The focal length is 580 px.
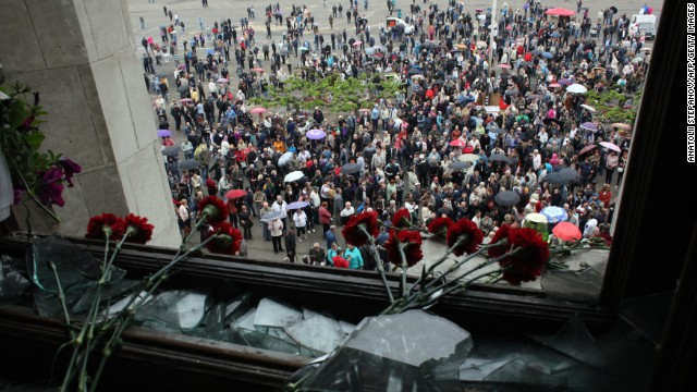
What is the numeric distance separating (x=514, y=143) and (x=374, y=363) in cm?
2099

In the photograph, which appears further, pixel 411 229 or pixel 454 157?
pixel 454 157

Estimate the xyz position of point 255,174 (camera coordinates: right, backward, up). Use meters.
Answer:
(-3.35, -20.72, 0.76)

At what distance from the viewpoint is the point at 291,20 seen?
160 feet

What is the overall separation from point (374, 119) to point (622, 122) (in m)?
11.1

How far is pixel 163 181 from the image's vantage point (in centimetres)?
977

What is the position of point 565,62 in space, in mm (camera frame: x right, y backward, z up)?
(13679, -36219, 8399)

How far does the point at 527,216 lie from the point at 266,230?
7.86m

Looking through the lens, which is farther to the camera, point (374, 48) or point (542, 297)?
point (374, 48)

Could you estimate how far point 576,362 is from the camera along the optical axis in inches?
106

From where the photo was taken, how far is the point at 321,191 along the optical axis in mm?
19031

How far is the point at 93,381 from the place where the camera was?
2.94m

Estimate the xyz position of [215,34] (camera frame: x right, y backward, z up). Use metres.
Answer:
(-10.81, -46.59, 13.10)

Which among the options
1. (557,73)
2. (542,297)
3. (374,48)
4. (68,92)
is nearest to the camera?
(542,297)

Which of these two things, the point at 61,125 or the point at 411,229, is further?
the point at 61,125

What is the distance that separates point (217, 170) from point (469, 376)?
2001 centimetres

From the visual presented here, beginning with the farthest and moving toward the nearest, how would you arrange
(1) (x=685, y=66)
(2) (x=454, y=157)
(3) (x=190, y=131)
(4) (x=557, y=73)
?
(4) (x=557, y=73), (3) (x=190, y=131), (2) (x=454, y=157), (1) (x=685, y=66)

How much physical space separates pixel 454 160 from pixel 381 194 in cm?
352

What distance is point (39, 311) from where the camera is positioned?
3.45m

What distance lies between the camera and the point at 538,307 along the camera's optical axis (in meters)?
3.08

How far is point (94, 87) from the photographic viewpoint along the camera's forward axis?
783cm

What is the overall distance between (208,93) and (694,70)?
35640 mm

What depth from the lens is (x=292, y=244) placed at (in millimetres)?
15953
